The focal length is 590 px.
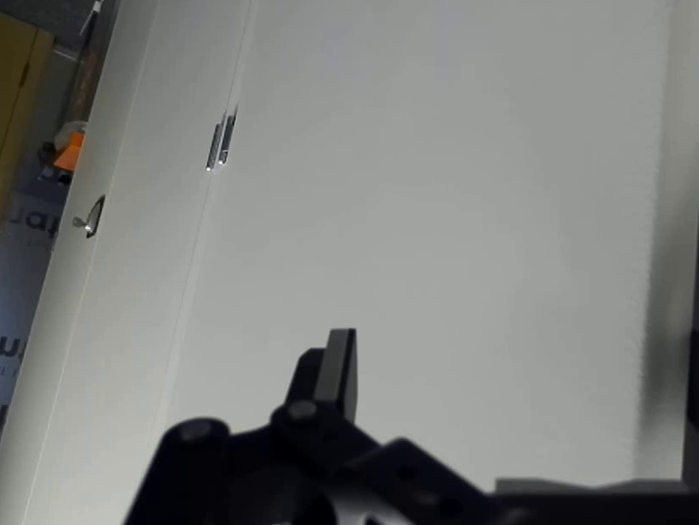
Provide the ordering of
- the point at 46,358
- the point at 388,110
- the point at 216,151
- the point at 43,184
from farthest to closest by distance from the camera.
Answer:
the point at 43,184 > the point at 46,358 > the point at 216,151 > the point at 388,110

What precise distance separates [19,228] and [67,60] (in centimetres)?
78.7

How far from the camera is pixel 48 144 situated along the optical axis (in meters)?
2.218

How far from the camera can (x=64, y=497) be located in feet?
3.204

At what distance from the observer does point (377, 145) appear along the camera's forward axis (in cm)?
42.6

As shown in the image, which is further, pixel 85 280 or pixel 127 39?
pixel 127 39

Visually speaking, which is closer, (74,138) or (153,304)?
(153,304)

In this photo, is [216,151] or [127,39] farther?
[127,39]

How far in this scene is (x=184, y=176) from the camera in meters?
0.874

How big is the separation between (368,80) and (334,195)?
95 millimetres

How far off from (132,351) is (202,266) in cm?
24.4

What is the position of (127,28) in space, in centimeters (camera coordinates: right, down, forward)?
(-62.8, -66.7, 175.3)

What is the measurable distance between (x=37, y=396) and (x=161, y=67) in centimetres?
81.4

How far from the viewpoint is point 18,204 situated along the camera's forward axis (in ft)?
8.736

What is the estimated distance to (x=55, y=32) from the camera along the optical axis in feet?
8.869

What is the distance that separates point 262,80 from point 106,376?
547 millimetres

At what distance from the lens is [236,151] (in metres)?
0.717

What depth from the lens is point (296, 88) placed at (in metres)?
0.602

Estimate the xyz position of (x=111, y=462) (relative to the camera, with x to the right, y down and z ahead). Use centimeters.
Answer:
(-32.3, 27.3, 82.3)

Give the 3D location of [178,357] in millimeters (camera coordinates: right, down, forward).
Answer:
(-199, 112, 702)

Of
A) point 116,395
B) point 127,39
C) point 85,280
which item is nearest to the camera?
point 116,395

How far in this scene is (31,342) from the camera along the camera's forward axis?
1.715 metres

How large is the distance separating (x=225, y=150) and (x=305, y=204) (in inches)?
10.73
